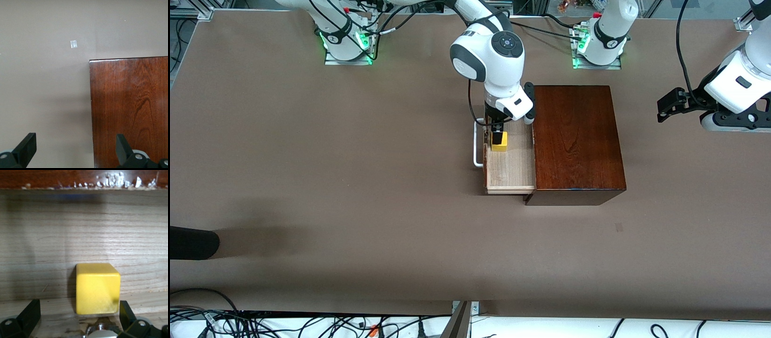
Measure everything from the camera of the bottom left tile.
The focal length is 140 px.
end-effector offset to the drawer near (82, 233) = Right 0 cm; up 9 cm; forward 3 cm.
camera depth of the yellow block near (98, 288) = 15 cm.
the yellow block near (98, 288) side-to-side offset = Right 2 cm.
